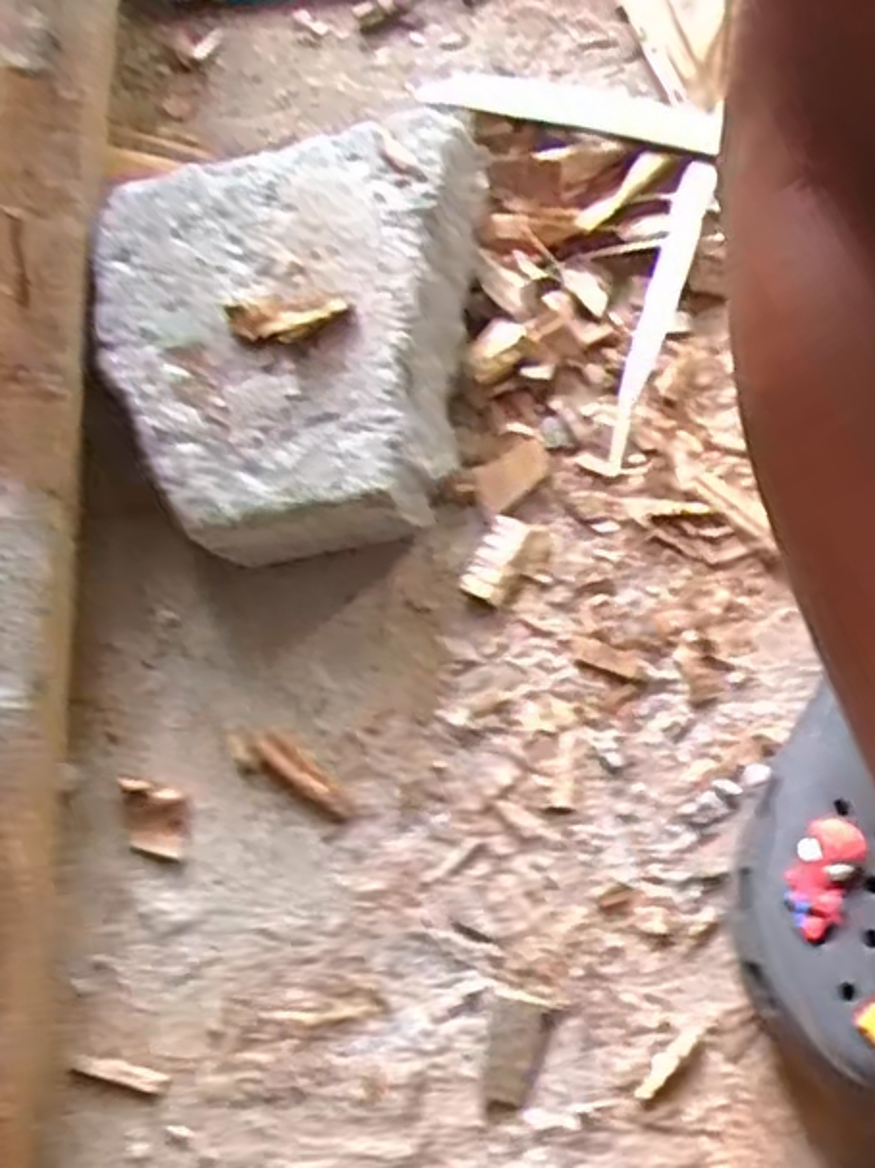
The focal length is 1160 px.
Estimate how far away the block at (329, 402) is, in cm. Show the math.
Edges: (296, 142), (293, 561)
Actual span: about 20.8 cm
Span in pixels = sqrt((296 - 293)^2 + (561 - 142)^2) = 419 px
Distance = focal length * actual span / span in pixels = 1160 * 20.8 / 419 = 57.6 cm
